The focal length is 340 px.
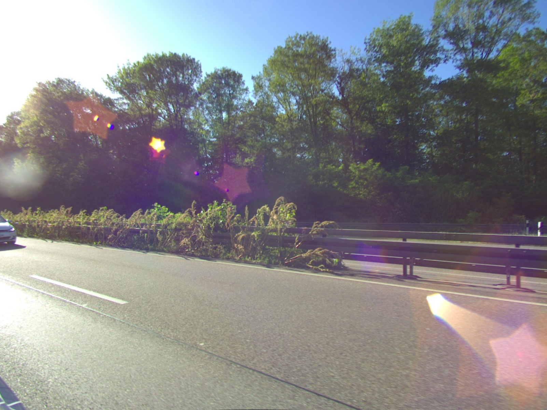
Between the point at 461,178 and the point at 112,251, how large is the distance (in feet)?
125

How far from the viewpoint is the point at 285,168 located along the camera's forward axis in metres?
37.1

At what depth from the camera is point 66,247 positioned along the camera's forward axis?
1356 centimetres

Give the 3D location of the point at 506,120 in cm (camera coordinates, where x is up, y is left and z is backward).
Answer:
(1151, -3242, -4907)

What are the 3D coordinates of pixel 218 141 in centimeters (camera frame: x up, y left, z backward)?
(1180, 1044, -6451)

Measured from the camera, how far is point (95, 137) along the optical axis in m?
74.0

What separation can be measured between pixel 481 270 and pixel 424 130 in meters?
45.3

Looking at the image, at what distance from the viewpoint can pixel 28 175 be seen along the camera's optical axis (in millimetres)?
59333

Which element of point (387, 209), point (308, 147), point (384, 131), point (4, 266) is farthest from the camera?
point (308, 147)

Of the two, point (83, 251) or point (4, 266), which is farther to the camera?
point (83, 251)

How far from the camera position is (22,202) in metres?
60.6

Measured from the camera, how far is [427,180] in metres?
38.3

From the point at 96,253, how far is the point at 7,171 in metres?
67.0

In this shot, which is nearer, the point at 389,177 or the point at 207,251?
the point at 207,251

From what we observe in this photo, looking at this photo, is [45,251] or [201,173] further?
[201,173]

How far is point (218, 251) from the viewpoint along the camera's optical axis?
33.8ft

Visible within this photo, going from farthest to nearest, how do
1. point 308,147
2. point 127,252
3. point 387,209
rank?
point 308,147 > point 387,209 > point 127,252

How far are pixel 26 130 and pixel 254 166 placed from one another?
56.1 meters

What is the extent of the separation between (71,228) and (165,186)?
30.7 meters

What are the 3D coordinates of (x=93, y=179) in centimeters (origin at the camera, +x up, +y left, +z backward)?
(387, 2835, -5233)

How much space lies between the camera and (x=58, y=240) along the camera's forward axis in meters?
16.7

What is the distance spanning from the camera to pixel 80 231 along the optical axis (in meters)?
15.5

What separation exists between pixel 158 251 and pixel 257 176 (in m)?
26.5
